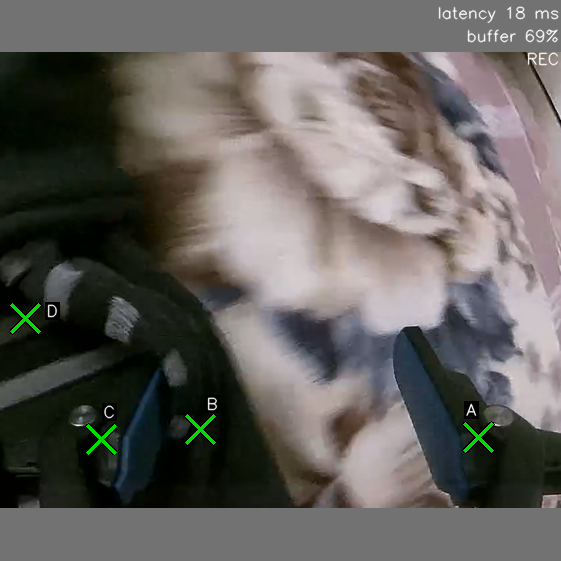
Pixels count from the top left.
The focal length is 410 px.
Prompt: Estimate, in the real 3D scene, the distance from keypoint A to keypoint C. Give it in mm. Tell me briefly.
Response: Around 70 millimetres.

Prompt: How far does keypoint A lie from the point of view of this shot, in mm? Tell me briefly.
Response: The depth is 65 millimetres.

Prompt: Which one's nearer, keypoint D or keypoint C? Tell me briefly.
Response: That's keypoint C.

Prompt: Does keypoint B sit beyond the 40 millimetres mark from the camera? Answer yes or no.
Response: Yes

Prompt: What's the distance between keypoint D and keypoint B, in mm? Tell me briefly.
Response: Approximately 57 millimetres.

